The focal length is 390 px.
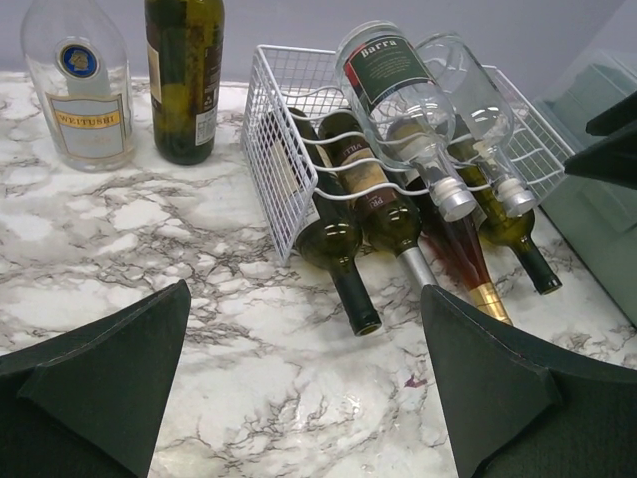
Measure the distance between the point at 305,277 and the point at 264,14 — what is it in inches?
15.56

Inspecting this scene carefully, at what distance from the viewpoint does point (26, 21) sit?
0.35 meters

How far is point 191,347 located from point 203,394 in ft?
0.15

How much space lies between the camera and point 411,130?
0.39m

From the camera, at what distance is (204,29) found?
0.38m

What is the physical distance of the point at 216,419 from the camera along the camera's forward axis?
340mm

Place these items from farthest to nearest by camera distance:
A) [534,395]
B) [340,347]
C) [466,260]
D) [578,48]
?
[578,48]
[466,260]
[340,347]
[534,395]

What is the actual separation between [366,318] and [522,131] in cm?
38.6

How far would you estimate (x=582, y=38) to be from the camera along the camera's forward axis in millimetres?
786

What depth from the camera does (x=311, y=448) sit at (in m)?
0.35

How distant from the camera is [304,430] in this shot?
0.35 meters

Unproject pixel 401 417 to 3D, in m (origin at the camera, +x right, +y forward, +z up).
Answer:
(0.083, 0.385, -0.178)

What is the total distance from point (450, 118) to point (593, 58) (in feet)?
1.16

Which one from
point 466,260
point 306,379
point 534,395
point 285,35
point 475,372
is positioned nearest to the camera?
point 534,395

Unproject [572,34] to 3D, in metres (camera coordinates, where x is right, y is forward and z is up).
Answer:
(0.503, 0.768, 0.405)

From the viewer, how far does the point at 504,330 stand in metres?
0.10

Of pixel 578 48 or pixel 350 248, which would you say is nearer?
pixel 350 248

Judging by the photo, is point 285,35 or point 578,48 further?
point 578,48

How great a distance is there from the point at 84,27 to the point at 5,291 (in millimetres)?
248

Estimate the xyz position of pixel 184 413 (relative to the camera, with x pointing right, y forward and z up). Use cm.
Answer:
(-11.6, 33.6, -15.1)

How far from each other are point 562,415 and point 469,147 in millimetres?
441

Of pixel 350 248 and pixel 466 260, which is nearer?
pixel 350 248

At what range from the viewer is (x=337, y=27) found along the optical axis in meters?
0.62
